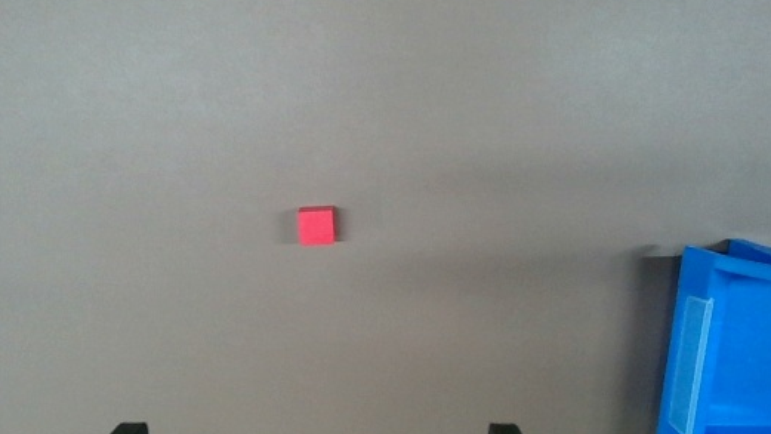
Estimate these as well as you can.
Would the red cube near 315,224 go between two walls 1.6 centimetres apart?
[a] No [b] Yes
[a]
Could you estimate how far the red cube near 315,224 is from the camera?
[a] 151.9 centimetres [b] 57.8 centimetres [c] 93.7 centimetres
[b]
